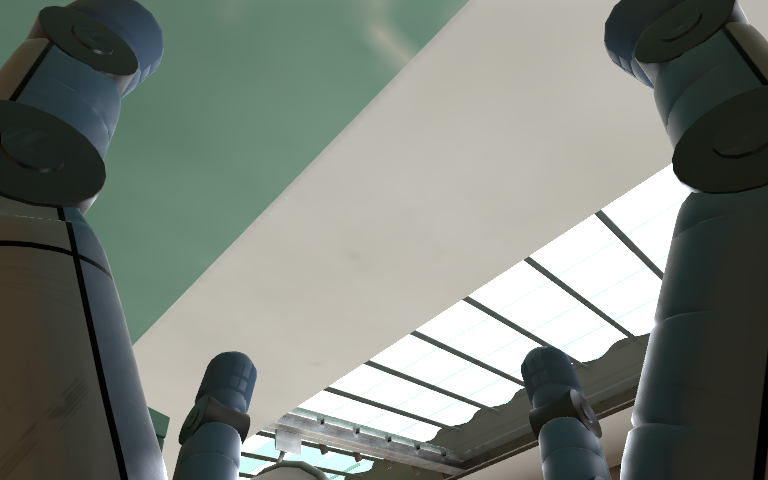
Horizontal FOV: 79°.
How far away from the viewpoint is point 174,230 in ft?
1.601

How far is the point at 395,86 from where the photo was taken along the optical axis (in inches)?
15.87

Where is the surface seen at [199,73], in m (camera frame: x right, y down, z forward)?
(-0.148, -0.133, 0.373)

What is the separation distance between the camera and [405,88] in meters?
0.406

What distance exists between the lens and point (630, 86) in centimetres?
42.9

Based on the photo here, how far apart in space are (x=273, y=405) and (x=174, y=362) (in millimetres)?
201

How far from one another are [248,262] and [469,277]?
0.277 meters

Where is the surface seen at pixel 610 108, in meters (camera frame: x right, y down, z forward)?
(0.216, -0.125, 0.444)

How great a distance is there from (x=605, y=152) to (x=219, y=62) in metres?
0.380

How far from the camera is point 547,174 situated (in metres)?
0.494

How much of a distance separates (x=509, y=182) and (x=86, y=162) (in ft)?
1.539

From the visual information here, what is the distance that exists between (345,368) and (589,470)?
25.07 inches

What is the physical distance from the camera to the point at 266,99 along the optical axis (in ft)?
1.297

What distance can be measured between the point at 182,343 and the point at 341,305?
22.8cm

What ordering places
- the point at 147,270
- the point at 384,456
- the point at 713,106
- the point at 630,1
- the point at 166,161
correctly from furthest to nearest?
1. the point at 384,456
2. the point at 147,270
3. the point at 166,161
4. the point at 630,1
5. the point at 713,106

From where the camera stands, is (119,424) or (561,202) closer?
(119,424)

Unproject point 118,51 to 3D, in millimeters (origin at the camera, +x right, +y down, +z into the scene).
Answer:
(-49, -35, 86)

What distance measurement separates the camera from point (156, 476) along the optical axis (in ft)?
0.154

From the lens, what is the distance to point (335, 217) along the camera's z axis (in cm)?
50.4

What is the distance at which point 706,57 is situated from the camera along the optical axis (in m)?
0.071

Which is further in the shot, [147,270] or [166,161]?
[147,270]

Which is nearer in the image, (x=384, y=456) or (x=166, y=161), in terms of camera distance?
(x=166, y=161)

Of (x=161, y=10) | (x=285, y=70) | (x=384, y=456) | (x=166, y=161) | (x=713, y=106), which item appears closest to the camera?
(x=713, y=106)
